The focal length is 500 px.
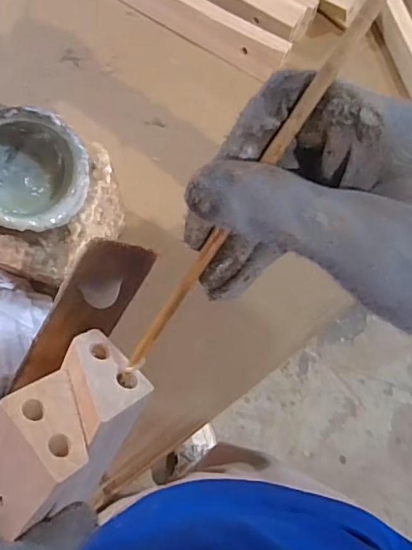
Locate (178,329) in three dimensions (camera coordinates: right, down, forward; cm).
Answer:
(-2.8, 5.3, 50.6)

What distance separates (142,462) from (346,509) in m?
0.180

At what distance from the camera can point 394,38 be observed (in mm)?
563

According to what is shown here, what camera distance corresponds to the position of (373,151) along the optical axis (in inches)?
5.94

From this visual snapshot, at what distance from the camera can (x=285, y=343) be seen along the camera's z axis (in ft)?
1.615

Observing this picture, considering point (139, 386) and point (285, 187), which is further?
point (139, 386)

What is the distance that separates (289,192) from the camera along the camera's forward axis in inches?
6.06

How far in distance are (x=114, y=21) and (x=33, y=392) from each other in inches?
19.97

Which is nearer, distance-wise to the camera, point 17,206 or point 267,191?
point 267,191

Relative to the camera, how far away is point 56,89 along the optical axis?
1.806 ft

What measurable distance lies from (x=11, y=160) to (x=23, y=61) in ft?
0.840

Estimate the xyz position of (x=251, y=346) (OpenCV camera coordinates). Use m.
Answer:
(0.043, 0.067, 0.499)

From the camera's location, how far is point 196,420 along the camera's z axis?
0.495 m

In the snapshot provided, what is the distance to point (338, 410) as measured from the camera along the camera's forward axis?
127.5cm

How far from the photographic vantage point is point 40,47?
1.844ft

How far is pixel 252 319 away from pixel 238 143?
13.73 inches

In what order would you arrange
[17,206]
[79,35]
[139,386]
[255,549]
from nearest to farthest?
[139,386] < [255,549] < [17,206] < [79,35]

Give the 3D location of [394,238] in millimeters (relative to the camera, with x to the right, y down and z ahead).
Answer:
(53, -11, 146)

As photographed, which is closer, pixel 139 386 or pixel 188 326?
pixel 139 386

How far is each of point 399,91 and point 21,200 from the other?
449 millimetres

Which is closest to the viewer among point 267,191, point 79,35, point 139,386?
point 267,191

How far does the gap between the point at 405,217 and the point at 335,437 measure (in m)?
1.210

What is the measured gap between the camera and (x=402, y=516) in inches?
49.06
